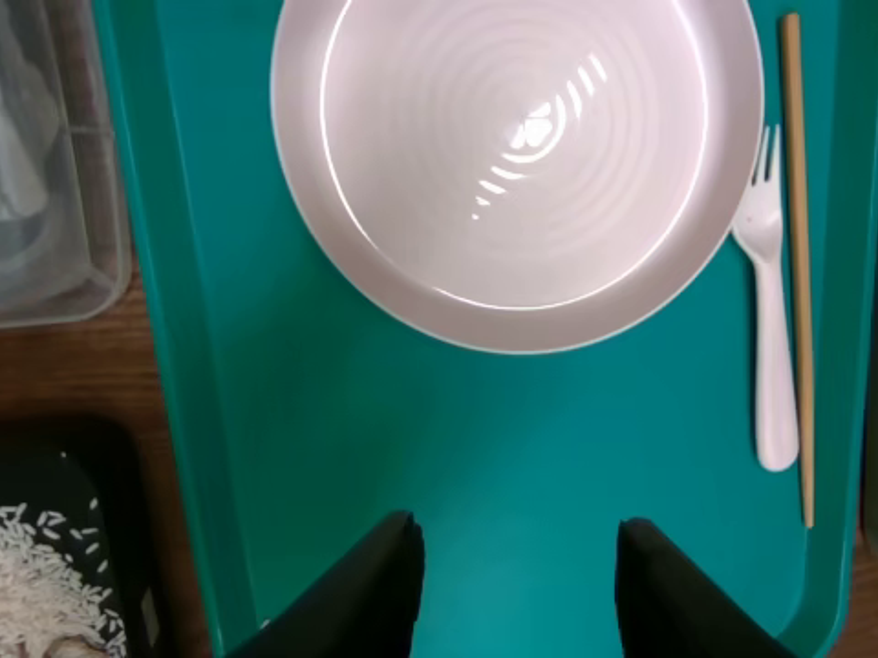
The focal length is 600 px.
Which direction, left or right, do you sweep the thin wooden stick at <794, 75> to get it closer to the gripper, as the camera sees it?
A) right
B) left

B

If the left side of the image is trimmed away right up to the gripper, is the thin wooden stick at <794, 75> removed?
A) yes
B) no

B

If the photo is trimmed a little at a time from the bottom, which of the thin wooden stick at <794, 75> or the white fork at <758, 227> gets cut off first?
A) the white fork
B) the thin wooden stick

A

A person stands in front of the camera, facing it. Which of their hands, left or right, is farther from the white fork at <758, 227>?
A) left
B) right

B

